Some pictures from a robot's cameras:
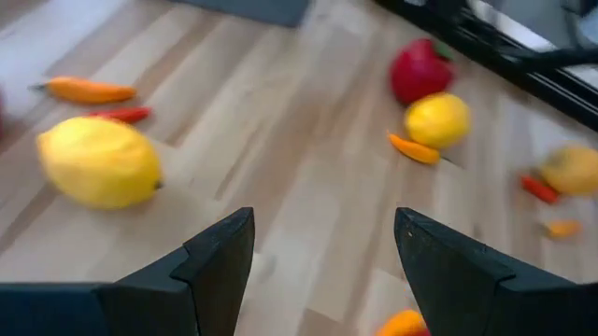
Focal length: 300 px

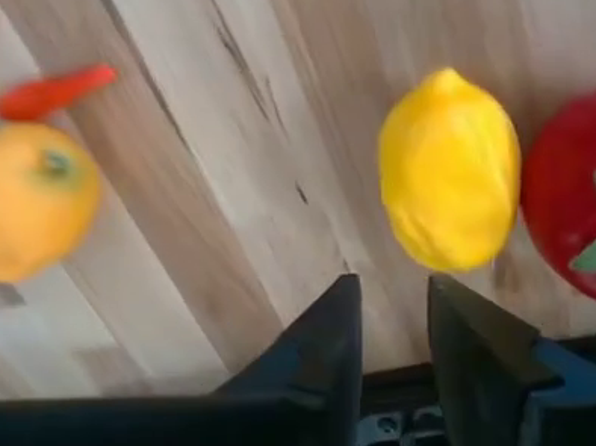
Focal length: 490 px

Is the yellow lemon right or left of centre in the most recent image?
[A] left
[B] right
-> B
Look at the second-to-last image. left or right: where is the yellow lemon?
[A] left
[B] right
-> A
